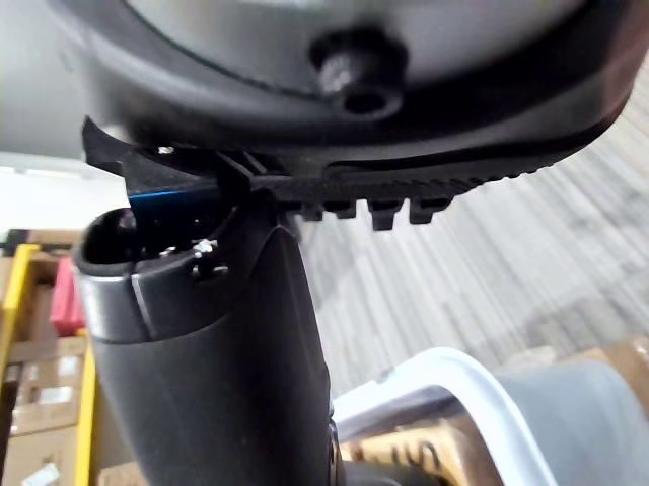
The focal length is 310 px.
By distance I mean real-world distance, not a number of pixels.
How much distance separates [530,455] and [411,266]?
764 mm

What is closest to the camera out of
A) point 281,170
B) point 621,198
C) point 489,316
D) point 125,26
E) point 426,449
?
point 125,26

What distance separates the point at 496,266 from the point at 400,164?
2.553 feet

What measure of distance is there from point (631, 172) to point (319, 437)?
28.25 inches

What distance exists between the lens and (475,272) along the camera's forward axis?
2.586 ft

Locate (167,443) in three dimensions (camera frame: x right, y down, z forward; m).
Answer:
(-0.030, 0.037, 0.057)

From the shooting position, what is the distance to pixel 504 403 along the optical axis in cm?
21.7

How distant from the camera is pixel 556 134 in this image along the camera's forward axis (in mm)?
61

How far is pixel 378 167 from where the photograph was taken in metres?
0.069

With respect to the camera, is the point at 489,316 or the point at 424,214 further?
the point at 489,316

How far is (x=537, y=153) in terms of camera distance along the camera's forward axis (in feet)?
0.213

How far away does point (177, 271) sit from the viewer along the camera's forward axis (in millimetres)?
49

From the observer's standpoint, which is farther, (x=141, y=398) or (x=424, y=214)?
(x=424, y=214)

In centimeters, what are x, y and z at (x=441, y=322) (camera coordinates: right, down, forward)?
(31.8, 21.7, 89.1)

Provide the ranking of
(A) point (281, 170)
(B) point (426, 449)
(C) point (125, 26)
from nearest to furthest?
(C) point (125, 26) < (A) point (281, 170) < (B) point (426, 449)

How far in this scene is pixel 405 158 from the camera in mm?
65

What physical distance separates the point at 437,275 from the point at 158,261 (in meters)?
0.902

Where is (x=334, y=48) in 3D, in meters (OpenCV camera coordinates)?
(0.000, -0.031, 0.047)

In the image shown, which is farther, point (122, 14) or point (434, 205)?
point (434, 205)

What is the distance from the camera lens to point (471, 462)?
0.240 meters

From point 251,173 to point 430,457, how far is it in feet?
0.944

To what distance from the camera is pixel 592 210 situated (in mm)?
583

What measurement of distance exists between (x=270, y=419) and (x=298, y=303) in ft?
0.079
